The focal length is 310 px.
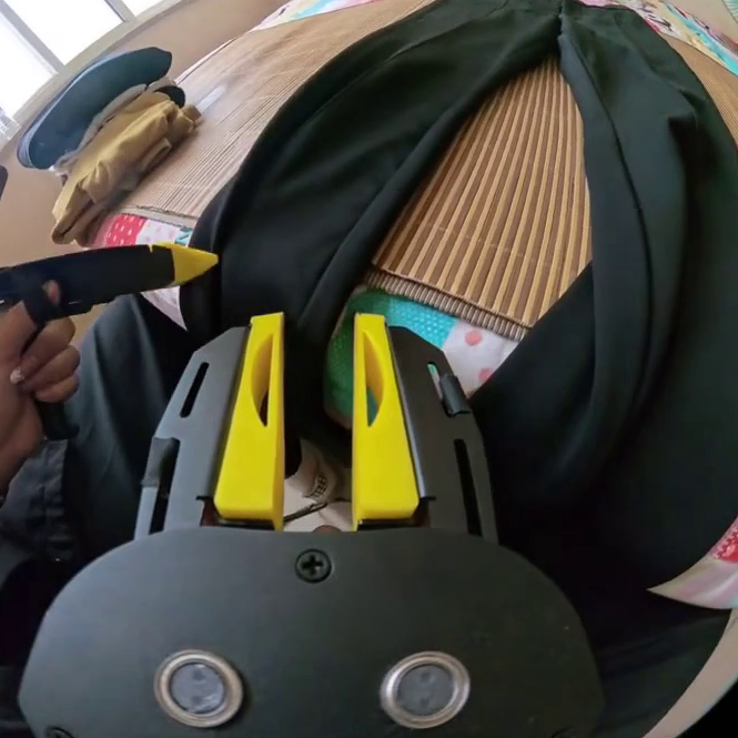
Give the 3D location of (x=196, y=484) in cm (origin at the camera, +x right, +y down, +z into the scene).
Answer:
(-3.7, 2.7, 6.1)

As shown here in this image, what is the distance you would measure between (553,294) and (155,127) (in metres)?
0.516

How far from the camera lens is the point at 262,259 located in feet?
0.583

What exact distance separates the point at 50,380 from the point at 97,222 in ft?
1.203

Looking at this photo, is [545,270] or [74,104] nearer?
[545,270]

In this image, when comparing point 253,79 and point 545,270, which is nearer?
point 545,270

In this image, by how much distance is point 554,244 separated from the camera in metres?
0.161

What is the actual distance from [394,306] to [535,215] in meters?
0.111

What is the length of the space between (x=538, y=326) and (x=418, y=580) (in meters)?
0.135

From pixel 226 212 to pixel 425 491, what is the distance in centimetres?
21.5

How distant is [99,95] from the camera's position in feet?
0.962

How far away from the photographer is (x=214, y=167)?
26.7cm

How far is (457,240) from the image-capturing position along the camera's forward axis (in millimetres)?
172

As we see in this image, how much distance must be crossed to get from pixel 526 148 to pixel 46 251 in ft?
5.401

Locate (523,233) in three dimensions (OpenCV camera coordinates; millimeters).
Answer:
(96, -77, 167)

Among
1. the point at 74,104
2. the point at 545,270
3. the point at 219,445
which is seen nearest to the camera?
the point at 219,445

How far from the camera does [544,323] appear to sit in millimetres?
144

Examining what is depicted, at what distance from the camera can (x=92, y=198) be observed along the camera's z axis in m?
0.286

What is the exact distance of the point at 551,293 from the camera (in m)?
0.153

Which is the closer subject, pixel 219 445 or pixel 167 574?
pixel 167 574

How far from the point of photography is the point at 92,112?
30.9 centimetres

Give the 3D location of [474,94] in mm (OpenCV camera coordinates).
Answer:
(104, -227, 197)

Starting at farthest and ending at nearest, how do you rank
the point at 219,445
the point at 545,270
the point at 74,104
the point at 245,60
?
the point at 245,60 > the point at 74,104 > the point at 545,270 > the point at 219,445
